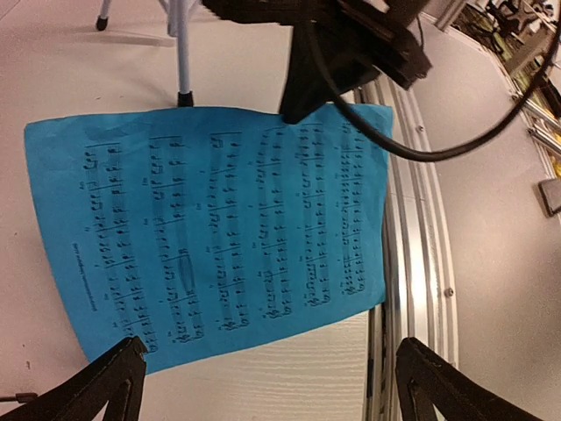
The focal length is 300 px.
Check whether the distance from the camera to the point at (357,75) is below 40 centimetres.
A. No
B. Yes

B

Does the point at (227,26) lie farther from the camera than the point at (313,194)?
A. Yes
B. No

A

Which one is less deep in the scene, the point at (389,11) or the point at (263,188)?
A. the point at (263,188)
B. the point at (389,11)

B

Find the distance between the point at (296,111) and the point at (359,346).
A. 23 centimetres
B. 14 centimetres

A

